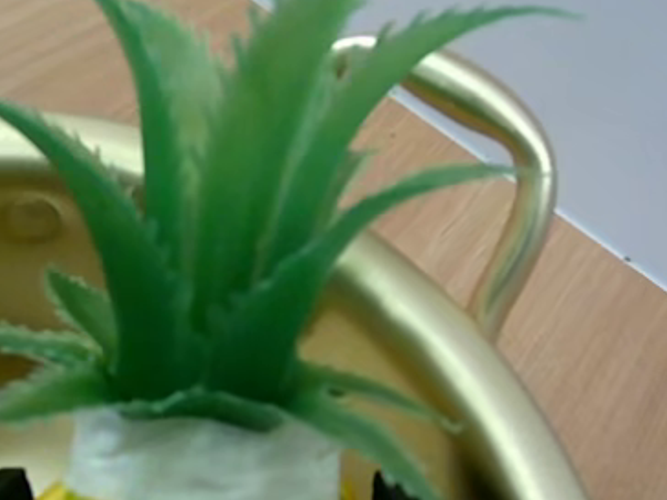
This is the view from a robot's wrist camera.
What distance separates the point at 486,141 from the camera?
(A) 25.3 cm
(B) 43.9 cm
(A) 25.3 cm
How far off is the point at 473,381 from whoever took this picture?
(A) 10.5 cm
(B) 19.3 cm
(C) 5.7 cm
(A) 10.5 cm
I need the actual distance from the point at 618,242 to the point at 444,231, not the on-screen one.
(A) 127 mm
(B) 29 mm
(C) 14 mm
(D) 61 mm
(D) 61 mm
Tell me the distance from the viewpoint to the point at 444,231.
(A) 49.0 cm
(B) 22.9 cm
(B) 22.9 cm
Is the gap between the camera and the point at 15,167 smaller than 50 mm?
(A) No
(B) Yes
(A) No
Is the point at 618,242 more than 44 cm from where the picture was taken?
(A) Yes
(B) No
(B) No
